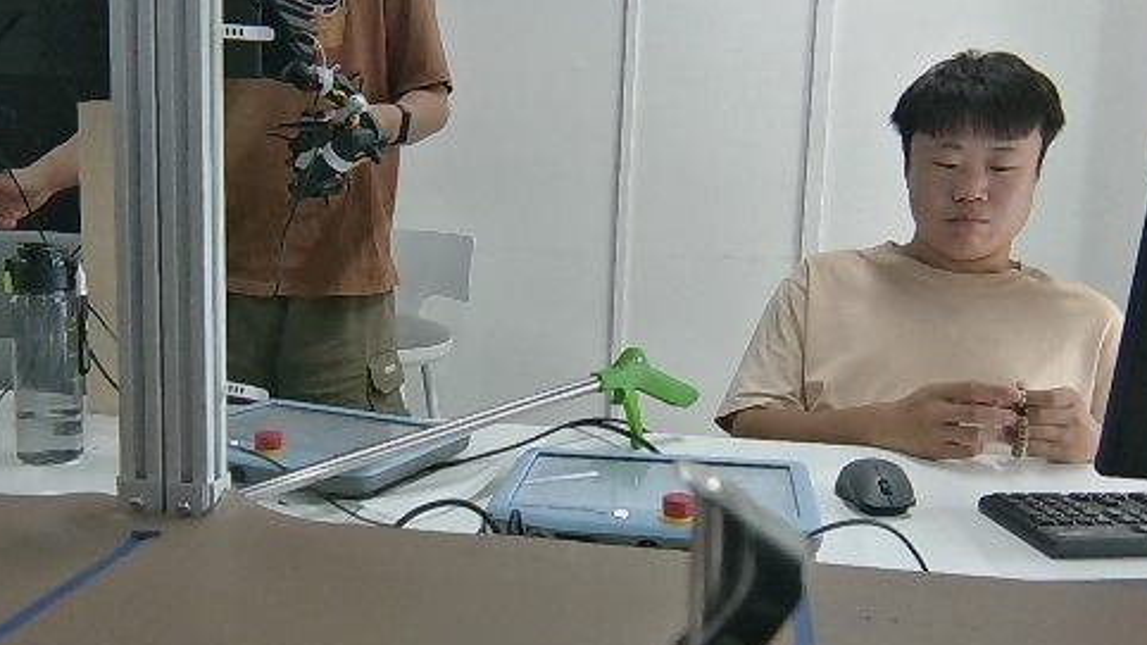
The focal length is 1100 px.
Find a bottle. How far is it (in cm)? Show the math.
Position in the image: (44, 289)
Edge pixels: (40, 245), (56, 463)
Apparent span = √((56 - 40)² + (463 - 245)²) = 219 px
Actual span ≈ 23.9 cm
Depth = focal length · actual span / apparent span = 1100 · 23.9 / 219 = 120.0 cm
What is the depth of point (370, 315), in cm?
185.6
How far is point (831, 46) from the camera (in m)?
2.465
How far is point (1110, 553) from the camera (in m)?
0.985
